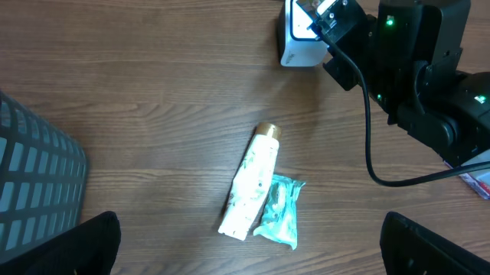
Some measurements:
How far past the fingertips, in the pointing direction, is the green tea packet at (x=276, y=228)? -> 24 cm
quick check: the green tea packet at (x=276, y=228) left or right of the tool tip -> Right
